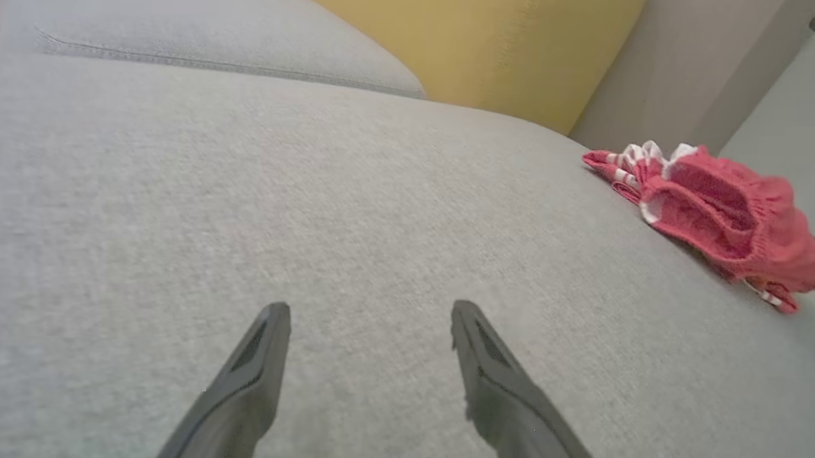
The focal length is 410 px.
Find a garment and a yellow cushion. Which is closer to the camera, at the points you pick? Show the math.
Garment: pixel (723, 207), depth ≈ 30.2 cm
Yellow cushion: pixel (505, 28), depth ≈ 61.0 cm
Depths: 30.2 < 61.0
Closer: garment
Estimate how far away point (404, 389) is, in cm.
13.1
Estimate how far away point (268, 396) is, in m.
0.084
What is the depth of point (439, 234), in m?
0.203
